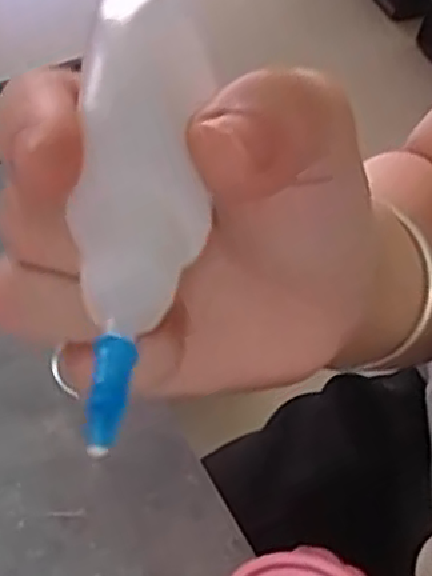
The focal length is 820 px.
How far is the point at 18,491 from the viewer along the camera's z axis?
0.743 ft

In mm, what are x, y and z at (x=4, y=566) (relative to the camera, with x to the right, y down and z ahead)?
(-57, 76, 212)

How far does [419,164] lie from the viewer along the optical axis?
384mm

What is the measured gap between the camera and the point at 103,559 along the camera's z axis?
21.7 centimetres

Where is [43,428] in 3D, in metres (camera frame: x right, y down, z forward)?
(-0.052, 0.042, 0.240)

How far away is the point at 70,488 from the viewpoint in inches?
9.04

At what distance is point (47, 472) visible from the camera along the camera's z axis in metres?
0.23

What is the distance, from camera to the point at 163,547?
22.1cm

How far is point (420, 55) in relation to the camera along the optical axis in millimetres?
1898

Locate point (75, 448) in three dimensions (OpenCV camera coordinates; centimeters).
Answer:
(-4.2, 4.8, 23.7)

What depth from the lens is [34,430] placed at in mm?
240

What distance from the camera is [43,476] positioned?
23.1 cm
